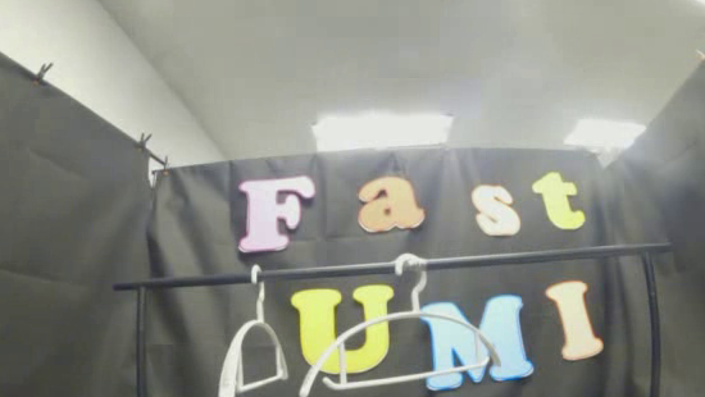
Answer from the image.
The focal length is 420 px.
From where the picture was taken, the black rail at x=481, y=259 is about 59.8 cm away.
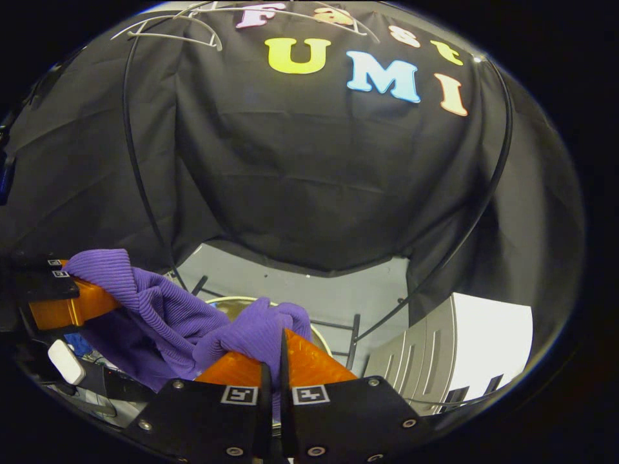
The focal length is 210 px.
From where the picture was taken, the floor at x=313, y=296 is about 109.7 cm away.
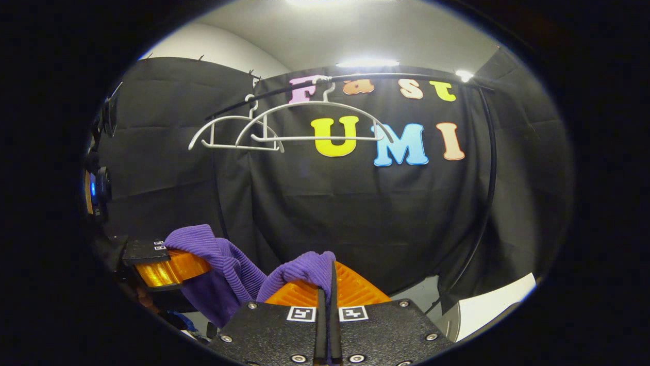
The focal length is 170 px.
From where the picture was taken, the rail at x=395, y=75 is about 27.5 cm away.
